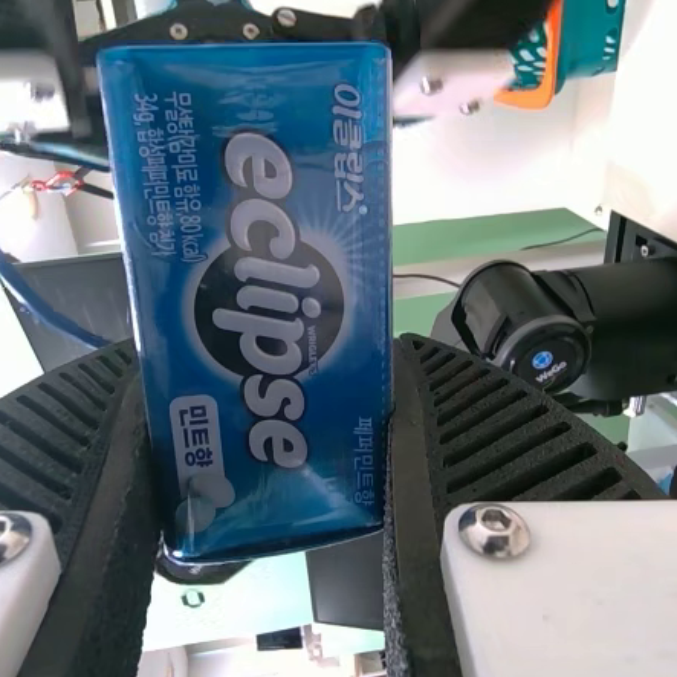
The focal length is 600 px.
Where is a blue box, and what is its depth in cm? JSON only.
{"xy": [252, 147], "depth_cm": 7.7}
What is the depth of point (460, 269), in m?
1.08
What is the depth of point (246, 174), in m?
0.08
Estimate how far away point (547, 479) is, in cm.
7.8
